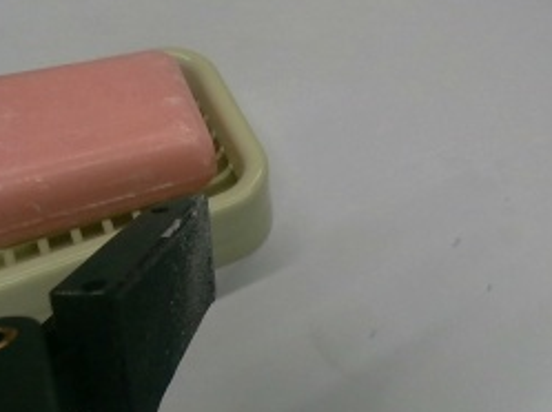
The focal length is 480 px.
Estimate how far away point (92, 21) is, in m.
0.241
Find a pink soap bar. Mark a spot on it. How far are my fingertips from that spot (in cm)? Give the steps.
Where the fingertips would meet: at (391, 227), depth ≈ 11.4 cm
Pink soap bar: at (72, 145), depth ≈ 14.3 cm
Ahead = object depth - fingertip depth = 14.3 - 11.4 = 2.9 cm
Right of the fingertips ≈ -9.3 cm
Down from the fingertips ≈ -2.2 cm
Straight-line distance = √(ahead² + right² + down²) = √(2.9² + (-9.3)² + (-2.2)²) = 10.0 cm
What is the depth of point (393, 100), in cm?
24.2
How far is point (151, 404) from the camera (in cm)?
7.1
